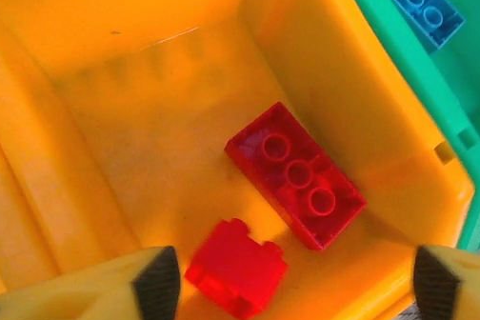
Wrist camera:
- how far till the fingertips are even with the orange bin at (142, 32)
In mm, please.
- 106 mm.
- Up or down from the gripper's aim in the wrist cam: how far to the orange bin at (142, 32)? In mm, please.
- 36 mm up in the wrist view.
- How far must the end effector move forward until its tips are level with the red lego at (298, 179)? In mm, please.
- About 73 mm along the axis.
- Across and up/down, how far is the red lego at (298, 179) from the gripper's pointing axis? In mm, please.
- The alignment correction needed for the red lego at (298, 179) in the tool frame is 3 mm to the right and 24 mm down.
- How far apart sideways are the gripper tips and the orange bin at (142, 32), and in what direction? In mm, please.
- Roughly 71 mm to the left for the orange bin at (142, 32).
